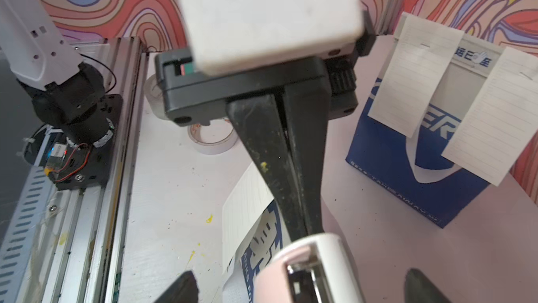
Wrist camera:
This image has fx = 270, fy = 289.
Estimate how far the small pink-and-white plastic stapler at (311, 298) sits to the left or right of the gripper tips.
2 millimetres to the right.
